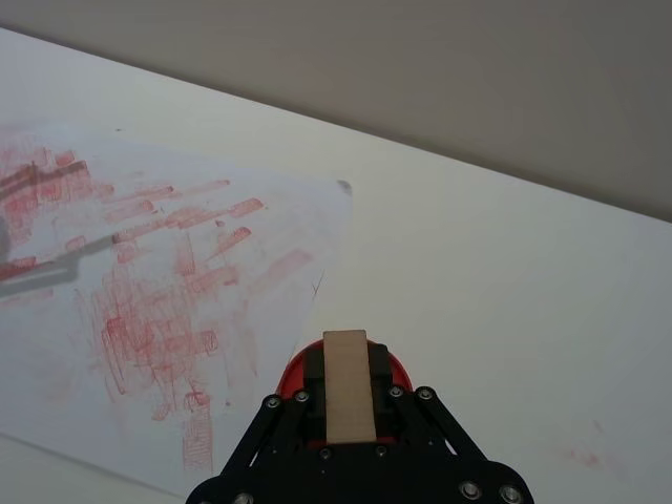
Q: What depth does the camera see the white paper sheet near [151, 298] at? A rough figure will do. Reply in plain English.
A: It's roughly 9 inches from the lens.
